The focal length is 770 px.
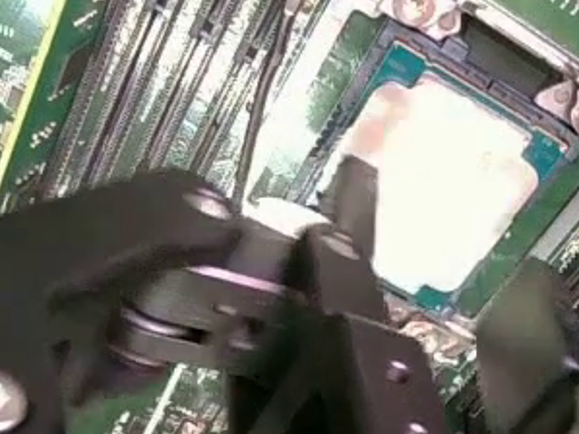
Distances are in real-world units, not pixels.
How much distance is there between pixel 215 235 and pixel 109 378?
0.024m

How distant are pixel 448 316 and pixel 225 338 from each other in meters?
0.100

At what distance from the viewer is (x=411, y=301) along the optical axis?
0.194 m

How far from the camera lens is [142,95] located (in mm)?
180

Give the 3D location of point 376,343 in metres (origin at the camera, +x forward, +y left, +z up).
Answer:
(0.090, -0.010, -0.015)

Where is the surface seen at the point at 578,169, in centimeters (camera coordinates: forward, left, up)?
(17.7, -6.8, 1.1)

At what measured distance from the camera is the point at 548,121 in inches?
6.66

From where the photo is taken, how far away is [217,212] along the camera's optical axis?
11.3 centimetres

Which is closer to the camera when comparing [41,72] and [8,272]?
[8,272]

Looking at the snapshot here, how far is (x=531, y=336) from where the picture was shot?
0.462ft

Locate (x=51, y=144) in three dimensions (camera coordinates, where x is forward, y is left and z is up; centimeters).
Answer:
(18.1, 5.3, 1.6)

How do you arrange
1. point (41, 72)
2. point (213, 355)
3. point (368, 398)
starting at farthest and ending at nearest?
point (41, 72)
point (213, 355)
point (368, 398)

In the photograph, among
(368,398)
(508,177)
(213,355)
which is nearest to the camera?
(368,398)

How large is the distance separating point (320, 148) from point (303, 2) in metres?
0.032

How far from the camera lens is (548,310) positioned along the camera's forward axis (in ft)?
0.463

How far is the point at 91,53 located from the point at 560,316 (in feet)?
0.367

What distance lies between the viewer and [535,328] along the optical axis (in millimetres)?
141

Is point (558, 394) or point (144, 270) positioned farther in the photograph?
point (558, 394)

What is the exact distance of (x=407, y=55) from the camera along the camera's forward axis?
165mm

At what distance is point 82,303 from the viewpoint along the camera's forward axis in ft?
0.298

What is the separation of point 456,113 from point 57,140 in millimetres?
90
